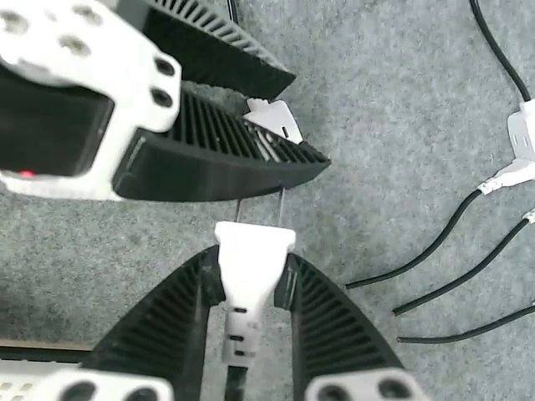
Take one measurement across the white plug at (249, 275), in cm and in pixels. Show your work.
True span ≈ 4.6 cm
Edges: (239, 366), (256, 225)
Apparent span = √((256 − 239)² + (366 − 225)²) = 142 px
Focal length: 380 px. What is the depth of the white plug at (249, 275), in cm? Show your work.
Depth = focal length × true span / apparent span = 380 × 4.6 / 142 = 12.3 cm
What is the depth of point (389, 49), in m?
0.256
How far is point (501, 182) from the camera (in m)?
0.281
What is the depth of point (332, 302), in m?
0.098
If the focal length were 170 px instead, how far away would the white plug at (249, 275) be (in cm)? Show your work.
Depth = focal length × true span / apparent span = 170 × 4.6 / 142 = 5.5 cm
